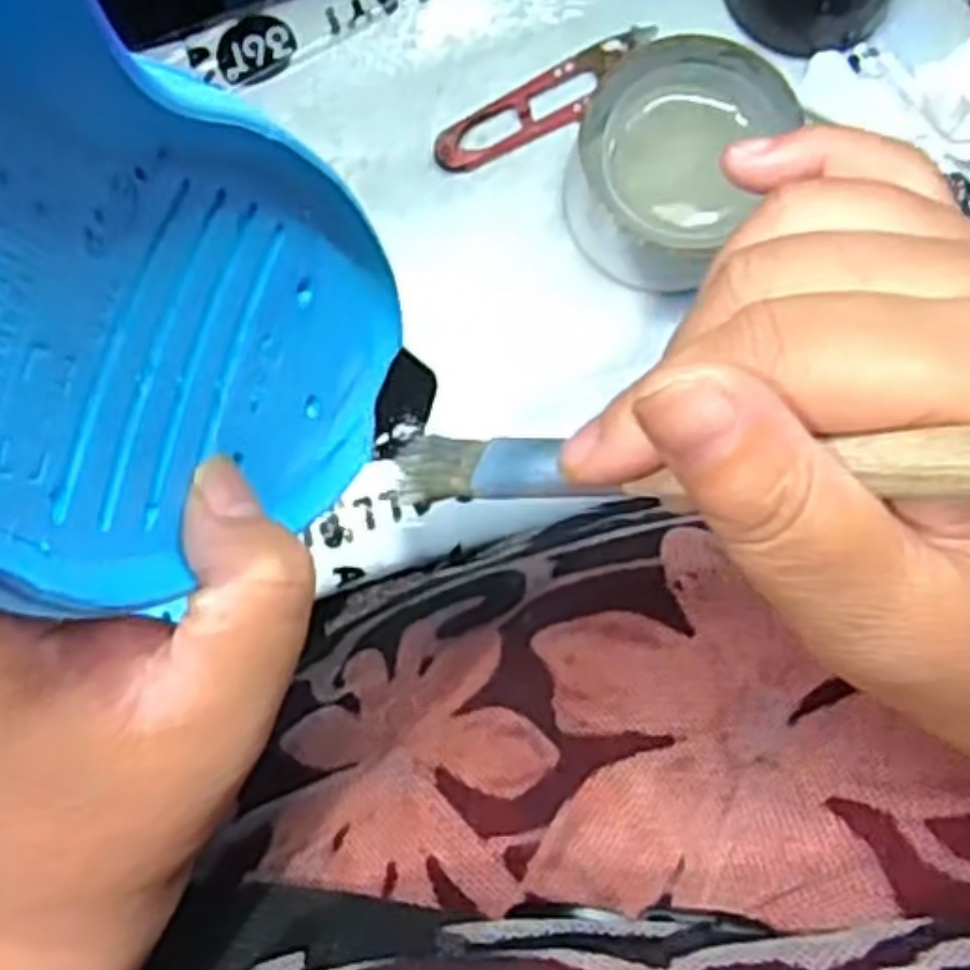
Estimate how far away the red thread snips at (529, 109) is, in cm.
45.3
